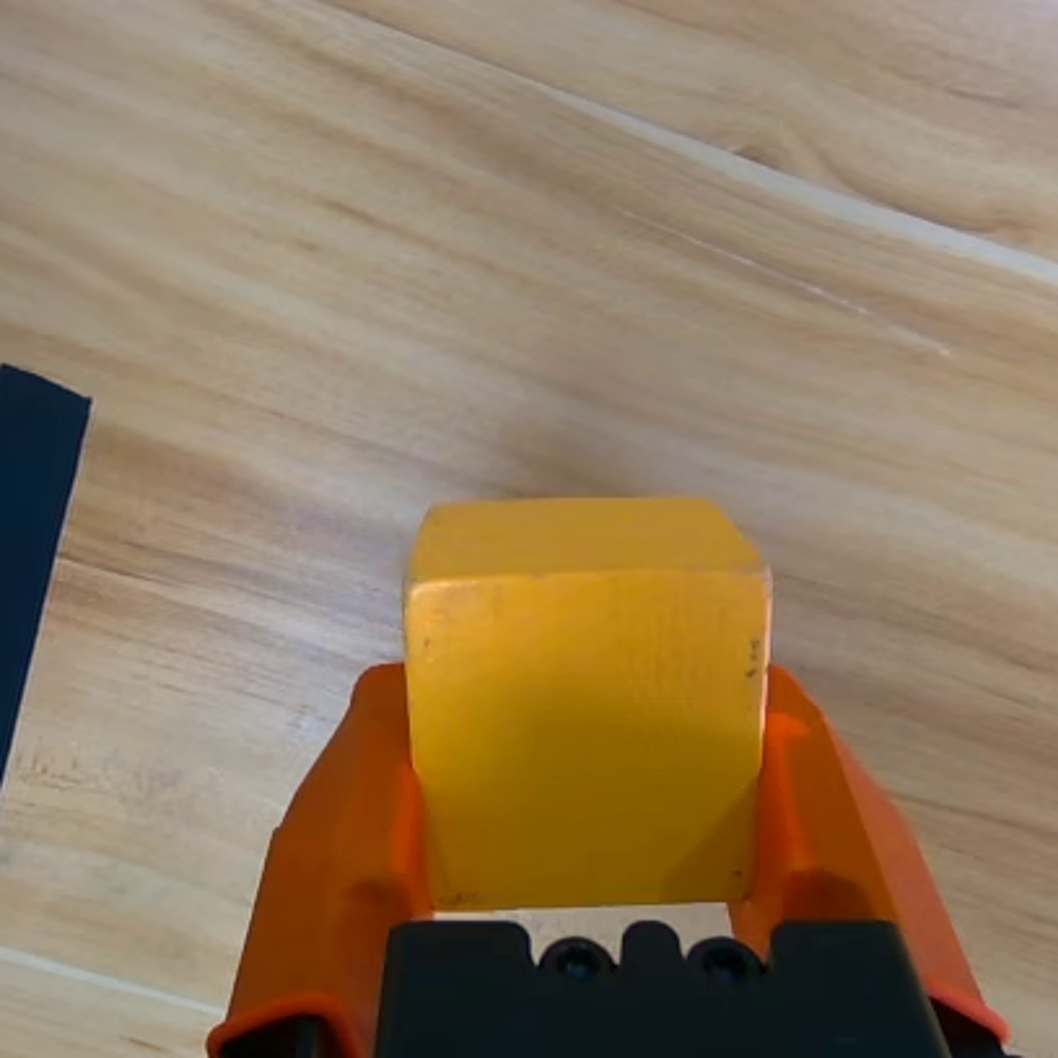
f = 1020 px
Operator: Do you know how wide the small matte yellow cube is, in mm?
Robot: About 38 millimeters across.
